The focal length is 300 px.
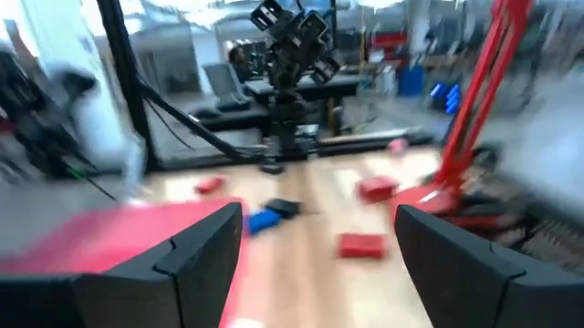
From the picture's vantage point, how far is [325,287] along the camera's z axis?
13.20 inches

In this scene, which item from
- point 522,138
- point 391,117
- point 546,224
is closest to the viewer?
point 546,224

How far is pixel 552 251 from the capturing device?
325mm

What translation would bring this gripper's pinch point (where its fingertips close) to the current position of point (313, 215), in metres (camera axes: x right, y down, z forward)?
(0.024, 0.064, 0.382)

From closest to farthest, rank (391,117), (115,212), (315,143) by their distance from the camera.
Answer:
(115,212)
(315,143)
(391,117)

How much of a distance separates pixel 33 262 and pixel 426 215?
0.467 meters

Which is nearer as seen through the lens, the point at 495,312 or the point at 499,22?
the point at 495,312

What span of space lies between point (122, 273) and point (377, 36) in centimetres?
627.9

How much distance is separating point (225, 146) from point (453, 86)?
16.907 feet

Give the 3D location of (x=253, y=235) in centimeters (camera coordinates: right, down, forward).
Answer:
(-6.1, 10.7, 45.2)

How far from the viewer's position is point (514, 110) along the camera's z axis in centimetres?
455.7

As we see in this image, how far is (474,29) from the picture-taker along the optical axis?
195.87 inches

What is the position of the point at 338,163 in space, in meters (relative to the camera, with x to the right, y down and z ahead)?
(0.108, -0.005, 0.710)

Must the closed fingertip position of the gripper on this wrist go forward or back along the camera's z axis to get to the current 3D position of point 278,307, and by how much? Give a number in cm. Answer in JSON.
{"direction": "forward", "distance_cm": 20.6}

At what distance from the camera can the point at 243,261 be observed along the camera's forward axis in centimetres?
39.5

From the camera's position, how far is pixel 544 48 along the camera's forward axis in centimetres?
436.9

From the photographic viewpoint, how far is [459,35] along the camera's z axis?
510.8 cm

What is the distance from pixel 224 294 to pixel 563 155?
3.761 metres

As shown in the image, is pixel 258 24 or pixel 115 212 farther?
pixel 258 24

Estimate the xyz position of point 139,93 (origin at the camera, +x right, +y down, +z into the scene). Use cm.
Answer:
(-36.7, -17.3, 70.2)

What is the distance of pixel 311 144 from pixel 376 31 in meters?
5.590

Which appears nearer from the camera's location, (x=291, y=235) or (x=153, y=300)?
(x=153, y=300)

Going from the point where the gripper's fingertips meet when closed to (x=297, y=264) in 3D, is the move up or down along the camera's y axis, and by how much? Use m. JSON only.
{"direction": "down", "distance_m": 0.108}

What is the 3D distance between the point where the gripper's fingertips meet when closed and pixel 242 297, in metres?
0.268

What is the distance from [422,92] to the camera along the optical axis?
18.774 ft

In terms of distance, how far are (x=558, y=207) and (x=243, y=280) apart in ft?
1.470

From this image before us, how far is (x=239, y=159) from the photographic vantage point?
765 millimetres
